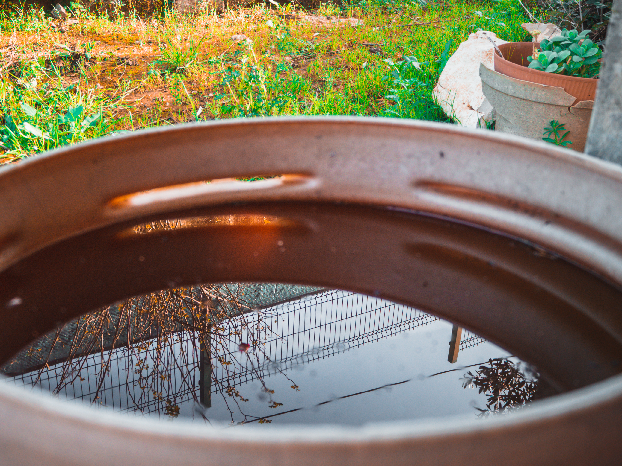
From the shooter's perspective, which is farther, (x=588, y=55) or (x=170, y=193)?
(x=588, y=55)

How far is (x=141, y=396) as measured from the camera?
730 millimetres

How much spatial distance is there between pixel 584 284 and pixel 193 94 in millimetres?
2584

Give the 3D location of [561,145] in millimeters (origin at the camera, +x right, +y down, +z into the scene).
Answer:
(800, -282, 2102)

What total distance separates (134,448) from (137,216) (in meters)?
0.63

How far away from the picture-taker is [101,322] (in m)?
0.85

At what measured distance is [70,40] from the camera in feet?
12.5

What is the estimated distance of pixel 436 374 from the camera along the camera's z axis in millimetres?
782

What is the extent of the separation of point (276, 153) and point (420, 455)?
67 centimetres

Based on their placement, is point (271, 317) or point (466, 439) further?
point (271, 317)

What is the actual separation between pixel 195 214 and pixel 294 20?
4.01 m

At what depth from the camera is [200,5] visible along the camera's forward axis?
15.6ft

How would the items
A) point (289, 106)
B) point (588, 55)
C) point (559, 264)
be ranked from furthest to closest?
point (289, 106) > point (588, 55) > point (559, 264)

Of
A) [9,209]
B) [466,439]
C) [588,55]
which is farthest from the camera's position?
[588,55]

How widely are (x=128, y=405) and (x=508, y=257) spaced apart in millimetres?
591

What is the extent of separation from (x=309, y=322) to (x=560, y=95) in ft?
4.62

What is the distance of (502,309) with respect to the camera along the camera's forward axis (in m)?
0.89

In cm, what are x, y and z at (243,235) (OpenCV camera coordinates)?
(-11, 0, 102)

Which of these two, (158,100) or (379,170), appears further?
(158,100)

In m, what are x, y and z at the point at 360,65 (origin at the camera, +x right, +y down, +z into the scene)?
(0.28, -0.95, 3.66)

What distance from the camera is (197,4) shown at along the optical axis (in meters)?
4.82

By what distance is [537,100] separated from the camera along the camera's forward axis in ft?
6.63

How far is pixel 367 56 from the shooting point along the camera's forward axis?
3.77 meters
